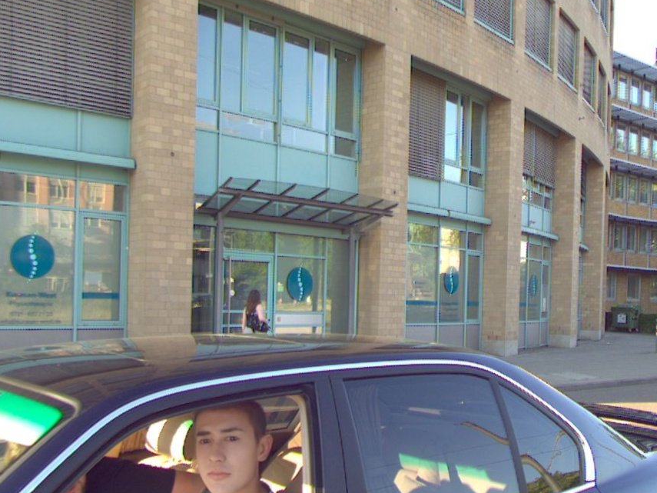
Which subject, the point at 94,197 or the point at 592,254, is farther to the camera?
the point at 592,254

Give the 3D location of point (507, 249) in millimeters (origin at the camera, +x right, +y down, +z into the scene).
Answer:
(4900, 92, 20644)

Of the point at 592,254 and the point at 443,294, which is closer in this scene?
the point at 443,294

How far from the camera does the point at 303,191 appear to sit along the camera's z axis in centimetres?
1614

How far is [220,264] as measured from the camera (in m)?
14.0

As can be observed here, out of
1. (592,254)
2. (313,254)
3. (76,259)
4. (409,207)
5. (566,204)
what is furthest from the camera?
(592,254)

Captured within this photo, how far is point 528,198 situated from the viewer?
2361 cm

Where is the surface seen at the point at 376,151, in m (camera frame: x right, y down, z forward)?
(1.08, -1.97, 16.81)

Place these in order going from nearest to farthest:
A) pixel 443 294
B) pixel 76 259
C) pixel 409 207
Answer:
pixel 76 259, pixel 409 207, pixel 443 294

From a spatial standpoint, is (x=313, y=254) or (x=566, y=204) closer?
(x=313, y=254)

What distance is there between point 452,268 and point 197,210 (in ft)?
26.7

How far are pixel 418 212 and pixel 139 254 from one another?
7.82m

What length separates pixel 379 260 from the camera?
16593 millimetres

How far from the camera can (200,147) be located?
47.7 ft

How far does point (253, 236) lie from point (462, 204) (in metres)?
6.58

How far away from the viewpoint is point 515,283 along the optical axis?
68.7ft

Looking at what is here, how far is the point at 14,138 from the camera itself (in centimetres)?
1252

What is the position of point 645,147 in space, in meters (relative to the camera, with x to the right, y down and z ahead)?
(22.69, -6.79, 54.39)

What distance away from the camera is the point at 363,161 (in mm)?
17084

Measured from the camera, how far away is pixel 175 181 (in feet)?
43.8

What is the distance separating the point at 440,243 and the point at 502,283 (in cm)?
247

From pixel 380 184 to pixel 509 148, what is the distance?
18.9ft

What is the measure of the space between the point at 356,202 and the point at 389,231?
1.68 m
